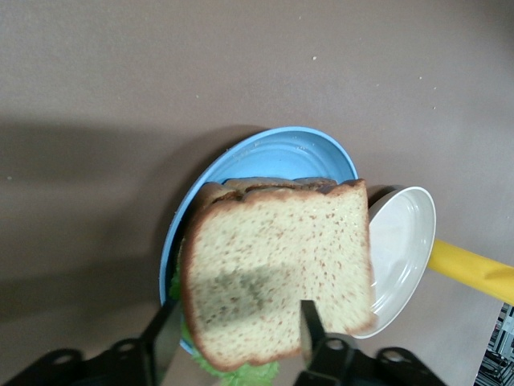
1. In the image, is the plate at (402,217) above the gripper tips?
Yes.
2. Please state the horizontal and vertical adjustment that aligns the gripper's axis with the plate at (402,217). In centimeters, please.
right 19.7 and up 1.4
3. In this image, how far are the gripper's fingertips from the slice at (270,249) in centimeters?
4.5
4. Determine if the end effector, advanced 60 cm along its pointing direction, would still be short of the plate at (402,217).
No.
